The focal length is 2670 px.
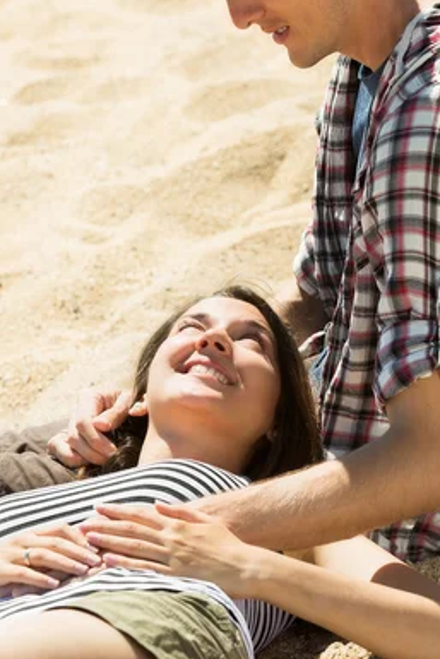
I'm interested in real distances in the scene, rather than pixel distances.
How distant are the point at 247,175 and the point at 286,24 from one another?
3.36m

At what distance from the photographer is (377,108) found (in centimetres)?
484

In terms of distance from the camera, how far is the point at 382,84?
4874mm

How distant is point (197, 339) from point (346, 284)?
1.18ft

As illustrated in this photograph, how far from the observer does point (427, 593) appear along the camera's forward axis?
467 centimetres

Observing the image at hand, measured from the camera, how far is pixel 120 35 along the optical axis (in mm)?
9957

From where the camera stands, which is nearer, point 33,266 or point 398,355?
point 398,355

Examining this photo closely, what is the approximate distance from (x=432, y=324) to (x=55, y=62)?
17.7 feet

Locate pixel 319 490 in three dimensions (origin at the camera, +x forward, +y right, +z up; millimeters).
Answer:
(4468, 166, -269)

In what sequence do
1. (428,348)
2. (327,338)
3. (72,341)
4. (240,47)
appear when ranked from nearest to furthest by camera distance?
(428,348) < (327,338) < (72,341) < (240,47)

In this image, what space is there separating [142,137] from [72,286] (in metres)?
1.36

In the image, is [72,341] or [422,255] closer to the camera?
[422,255]

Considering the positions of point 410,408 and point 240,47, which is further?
point 240,47

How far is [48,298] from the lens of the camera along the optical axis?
24.7 ft

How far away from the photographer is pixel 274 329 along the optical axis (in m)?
5.53

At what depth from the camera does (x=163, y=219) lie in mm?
8110

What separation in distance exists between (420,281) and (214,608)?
72 centimetres

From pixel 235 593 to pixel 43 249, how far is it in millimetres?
3669

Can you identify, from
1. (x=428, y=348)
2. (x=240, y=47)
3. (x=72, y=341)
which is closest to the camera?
(x=428, y=348)

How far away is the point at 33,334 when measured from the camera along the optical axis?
7.30 meters

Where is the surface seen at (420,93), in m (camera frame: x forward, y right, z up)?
(4.60, 0.35, 0.41)

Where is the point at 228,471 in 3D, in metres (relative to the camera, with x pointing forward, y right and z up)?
(5.22, 0.02, -0.28)

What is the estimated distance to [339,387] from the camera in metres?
5.20
